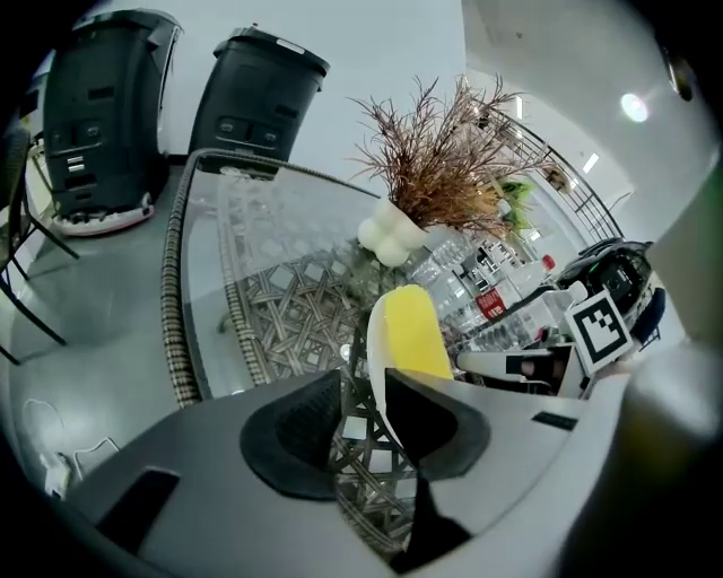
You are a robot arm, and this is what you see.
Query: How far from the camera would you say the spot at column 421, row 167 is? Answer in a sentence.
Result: The camera is 16.3 centimetres from the spot at column 421, row 167.
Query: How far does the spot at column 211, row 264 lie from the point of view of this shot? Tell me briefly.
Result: Estimated at 12.0 centimetres.
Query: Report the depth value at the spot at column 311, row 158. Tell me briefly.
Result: Estimated at 140.6 centimetres.
